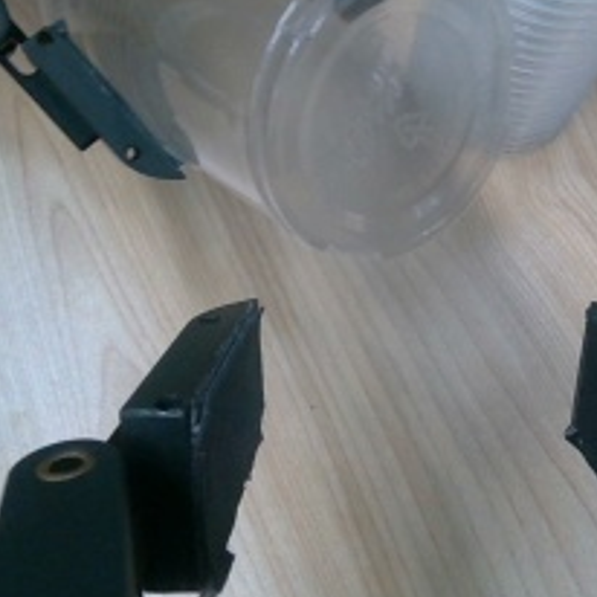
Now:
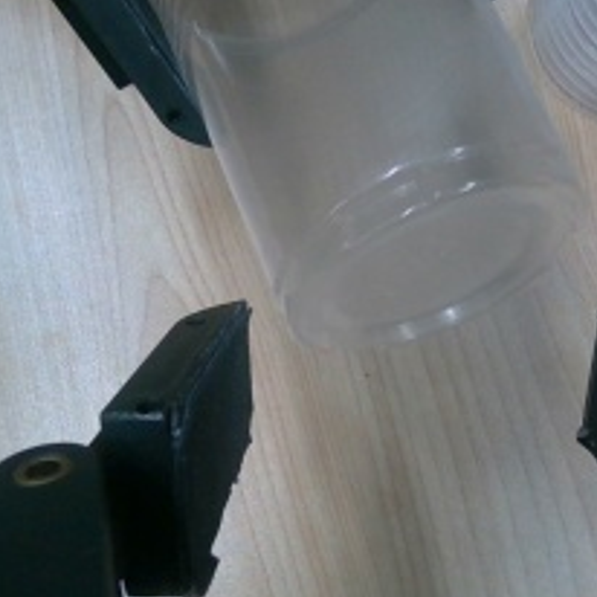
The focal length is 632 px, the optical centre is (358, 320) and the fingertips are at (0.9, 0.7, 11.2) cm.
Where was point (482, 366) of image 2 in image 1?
[418, 384]
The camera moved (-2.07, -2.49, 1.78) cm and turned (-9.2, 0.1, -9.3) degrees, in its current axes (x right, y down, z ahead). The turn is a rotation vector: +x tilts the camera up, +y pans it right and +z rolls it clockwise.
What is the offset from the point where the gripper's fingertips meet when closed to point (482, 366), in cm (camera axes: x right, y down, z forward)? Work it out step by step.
Match in image 1: (418, 384)
Lens distortion: small
Without the rotation = (418, 384) rotated by (9.2, -0.1, 9.3) degrees = (414, 291)
Shift in y = 291 − 366 = -75 px
Pixels from centre = 291 − 320 = -29 px
Depth = (focal length × move down − pixels from centre × move ahead) / shift = (632 × (-2.49) − (-29) × 1.78) / (-75) = (-1573.68 − (-51.62)) / (-75) = -1522.06 / (-75) = 20.3 cm
Right of the camera = (x − centre x) × depth / focal length = (482 − 358) × 20.3 / 632 = 4.0 cm
Down from the camera = (y − centre y) × depth / focal length = (366 − 320) × 20.3 / 632 = 1.5 cm
Offset = (right, down, depth) − fingertips = (4.0, 1.5, 20.3) − (0.9, 0.7, 11.2) = (3.1, 0.8, 9.1) cm
Is that point where the fingertips would close? no
